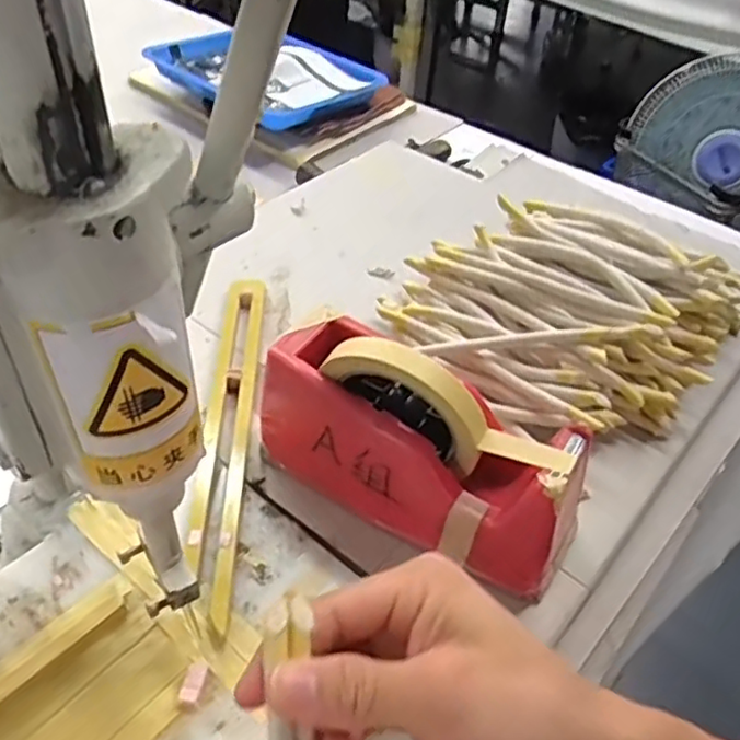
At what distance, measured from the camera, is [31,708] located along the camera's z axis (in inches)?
14.29

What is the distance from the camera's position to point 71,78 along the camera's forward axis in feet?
0.643

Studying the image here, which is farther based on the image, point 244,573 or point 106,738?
point 244,573

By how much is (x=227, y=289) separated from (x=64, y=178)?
0.399m

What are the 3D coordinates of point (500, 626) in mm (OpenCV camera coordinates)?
(49, 96, 269)

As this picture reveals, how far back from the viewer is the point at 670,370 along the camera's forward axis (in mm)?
508

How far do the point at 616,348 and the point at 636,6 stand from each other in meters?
1.868

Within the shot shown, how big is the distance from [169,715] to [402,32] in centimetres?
206.1

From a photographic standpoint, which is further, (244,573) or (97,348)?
(244,573)

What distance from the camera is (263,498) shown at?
1.527 feet

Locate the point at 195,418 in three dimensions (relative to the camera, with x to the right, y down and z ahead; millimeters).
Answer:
(-72, 20, 298)

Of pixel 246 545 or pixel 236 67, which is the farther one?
pixel 246 545

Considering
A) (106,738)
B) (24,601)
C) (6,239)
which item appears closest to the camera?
(6,239)

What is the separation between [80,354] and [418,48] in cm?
206.3

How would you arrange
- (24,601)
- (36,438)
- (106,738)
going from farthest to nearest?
(24,601) > (106,738) > (36,438)

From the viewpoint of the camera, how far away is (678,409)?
1.677 ft

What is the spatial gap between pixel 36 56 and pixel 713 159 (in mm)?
1706

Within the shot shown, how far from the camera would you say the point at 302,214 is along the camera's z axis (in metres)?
0.704

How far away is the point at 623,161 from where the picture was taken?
65.74 inches

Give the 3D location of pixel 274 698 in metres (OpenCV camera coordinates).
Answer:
(-0.033, 0.112, 0.244)

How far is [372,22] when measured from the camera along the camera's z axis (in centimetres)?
212.7

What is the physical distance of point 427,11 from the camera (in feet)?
6.505

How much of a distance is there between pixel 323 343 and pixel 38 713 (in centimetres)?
24.6
